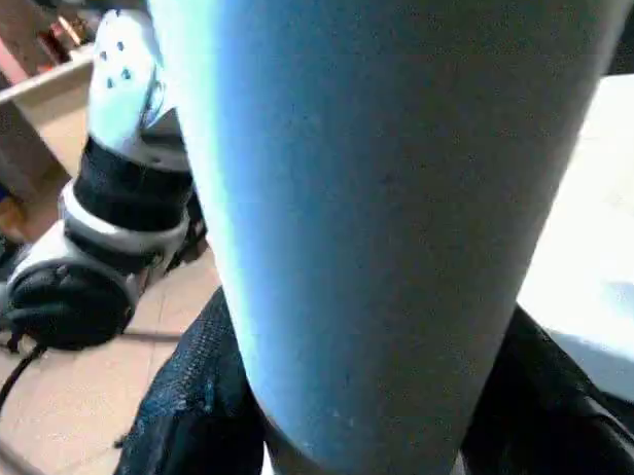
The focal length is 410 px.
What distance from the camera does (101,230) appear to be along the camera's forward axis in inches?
9.95

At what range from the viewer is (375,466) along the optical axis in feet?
0.235

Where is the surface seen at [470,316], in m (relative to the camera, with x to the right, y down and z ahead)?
(0.021, 0.011, 0.054)

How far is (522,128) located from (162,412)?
6.3 centimetres

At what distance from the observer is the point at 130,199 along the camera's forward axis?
24.6 centimetres

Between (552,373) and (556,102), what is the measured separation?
5.0 centimetres

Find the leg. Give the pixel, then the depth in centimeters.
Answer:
(392, 216), 4.4 centimeters

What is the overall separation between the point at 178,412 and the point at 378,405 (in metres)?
0.031

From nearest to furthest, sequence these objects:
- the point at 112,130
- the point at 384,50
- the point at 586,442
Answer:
the point at 384,50
the point at 586,442
the point at 112,130

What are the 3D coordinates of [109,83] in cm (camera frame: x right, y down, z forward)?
(-11.4, -8.5, 22.3)

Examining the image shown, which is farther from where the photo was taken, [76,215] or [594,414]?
[76,215]

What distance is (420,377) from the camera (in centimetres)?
6.0

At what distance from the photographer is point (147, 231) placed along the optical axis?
26.3 centimetres

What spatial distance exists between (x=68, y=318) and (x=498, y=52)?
0.307 m

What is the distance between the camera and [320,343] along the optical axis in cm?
5.6

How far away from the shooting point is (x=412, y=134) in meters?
0.039

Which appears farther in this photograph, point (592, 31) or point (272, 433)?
point (272, 433)

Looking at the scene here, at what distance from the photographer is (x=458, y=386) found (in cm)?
6.5
